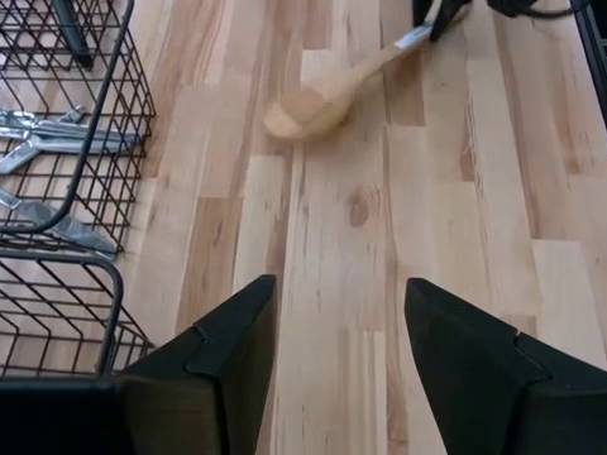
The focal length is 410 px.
Q1. Relative to the camera, is the spot at (208, 27) nearer than the spot at (259, 171)? (yes/no)
A1. no

Q2. please estimate depth for the spot at (185, 108)
A2. about 17.4 inches

Q3. Depth of the spot at (77, 358) from the viewer?
A3. about 13.4 inches

Q4. is the spot at (428, 63) closer than 8 inches to the camera
(yes/no)
A4. no

Q5. The spot at (487, 215) — depth?
A5. about 15.0 inches

